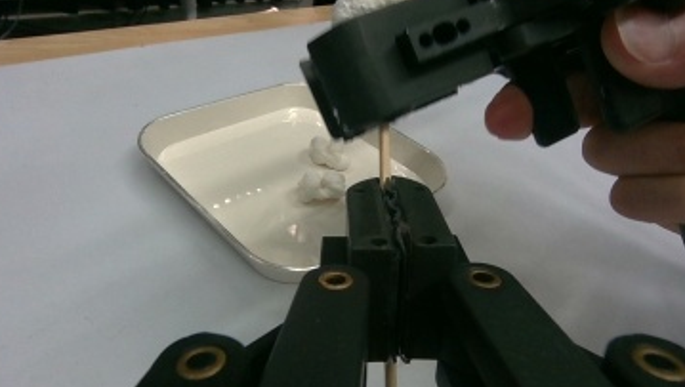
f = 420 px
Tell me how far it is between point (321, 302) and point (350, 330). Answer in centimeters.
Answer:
Close to 0.8 centimeters.
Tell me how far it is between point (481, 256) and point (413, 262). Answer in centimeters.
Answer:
Close to 17.9 centimeters.
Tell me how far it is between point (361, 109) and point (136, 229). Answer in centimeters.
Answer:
Close to 16.5 centimeters.
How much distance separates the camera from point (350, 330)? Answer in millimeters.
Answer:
60 millimeters, roughly.
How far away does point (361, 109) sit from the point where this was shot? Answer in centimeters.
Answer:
Looks like 9.7 centimeters.
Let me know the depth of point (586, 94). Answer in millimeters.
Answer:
134 millimeters, roughly.
